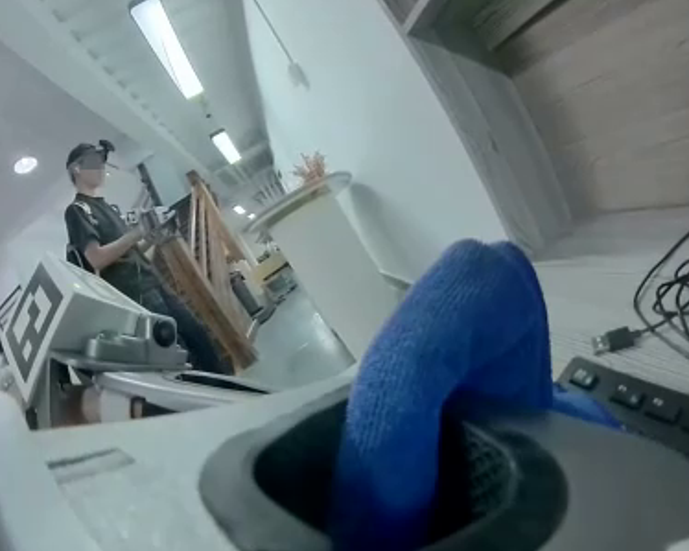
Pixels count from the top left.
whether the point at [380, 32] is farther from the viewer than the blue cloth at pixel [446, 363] Yes
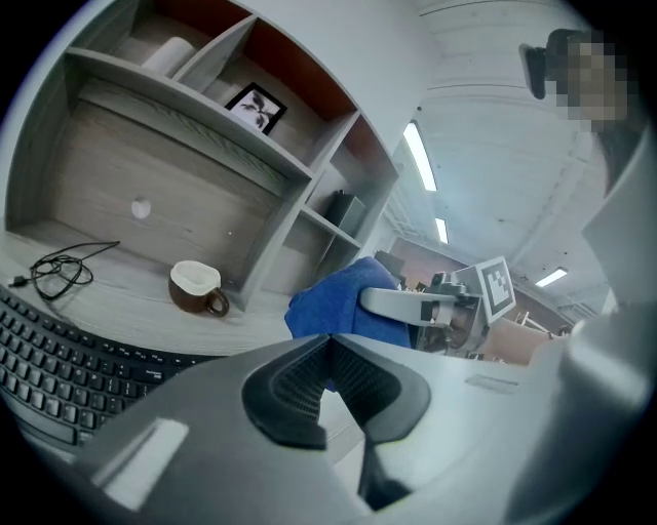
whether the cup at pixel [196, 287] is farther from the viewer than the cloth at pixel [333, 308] Yes
